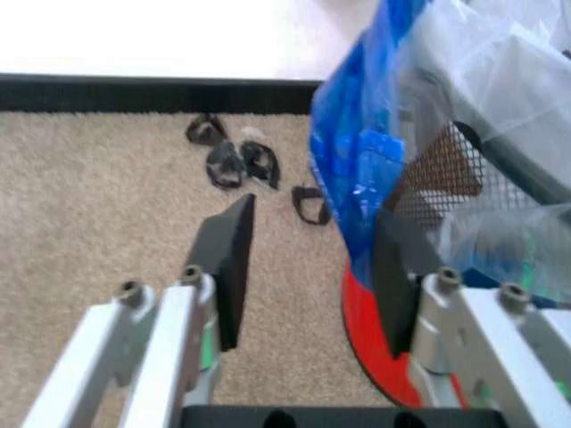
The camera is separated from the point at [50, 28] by 37.7 centimeters.
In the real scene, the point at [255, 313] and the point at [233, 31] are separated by 29.5 centimeters, point to point.
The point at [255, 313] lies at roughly 35.1 centimeters from the camera.
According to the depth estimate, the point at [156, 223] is 38.4 centimeters from the camera.
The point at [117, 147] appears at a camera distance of 43.2 centimeters.
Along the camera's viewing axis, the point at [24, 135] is 41.8 centimeters out.
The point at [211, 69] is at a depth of 44.4 centimeters.
